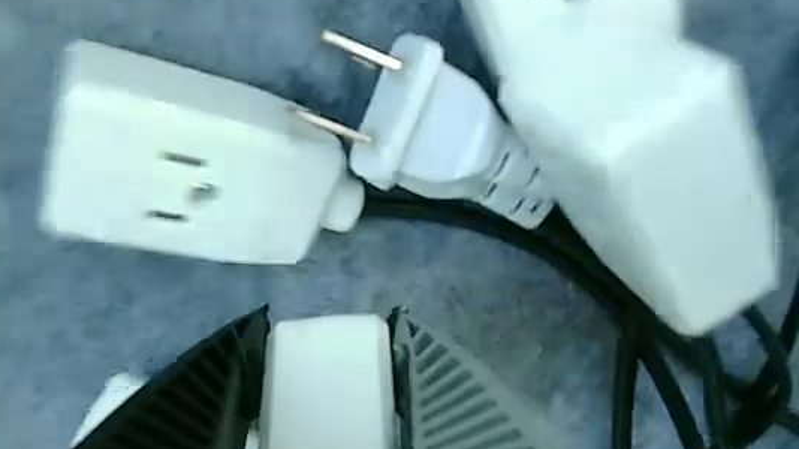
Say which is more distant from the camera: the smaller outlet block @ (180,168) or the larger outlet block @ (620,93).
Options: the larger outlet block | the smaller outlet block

the smaller outlet block

